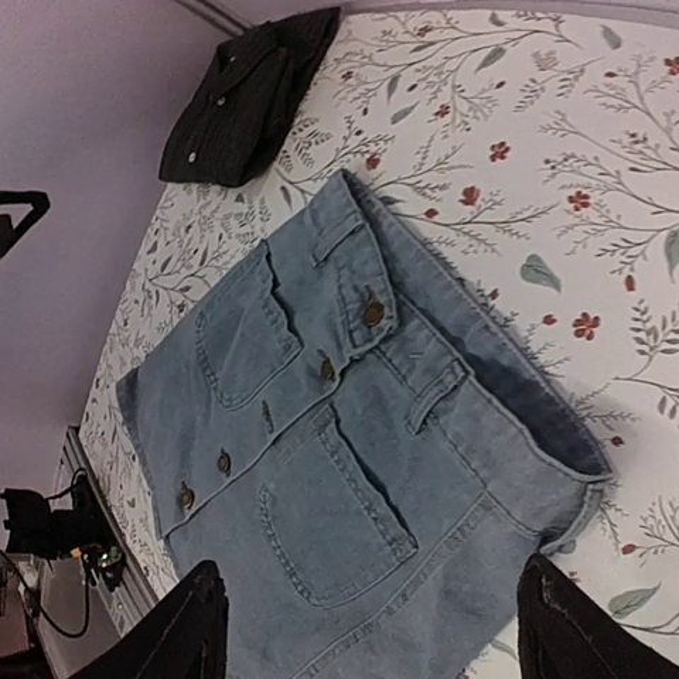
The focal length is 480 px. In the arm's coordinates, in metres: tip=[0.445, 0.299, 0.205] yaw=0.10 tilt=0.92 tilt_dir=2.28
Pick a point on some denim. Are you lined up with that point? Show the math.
Denim: at (372, 456)
Where the gripper would land, going straight down: (564, 508)
Offset right in the picture ≈ -0.140 m
Offset up in the picture ≈ 0.035 m
Picture right, in the arm's axes = (cos(yaw), sin(yaw)) = (cos(0.10), sin(0.10)) = (0.995, 0.100)
Picture up, in the arm's axes = (-sin(yaw), cos(yaw)) = (-0.100, 0.995)
Move = offset right * picture right + offset up * picture up = -0.140 * (0.995, 0.100) + 0.035 * (-0.100, 0.995) = (-0.143, 0.021) m
New position = tip + move = (0.445, 0.299) + (-0.143, 0.021) = (0.302, 0.320) m
Length of the move = sqrt((-0.143)^2 + 0.021^2) = 0.145 m
Lined up (within 0.02 m)? 0.145 >= 0.02, so no
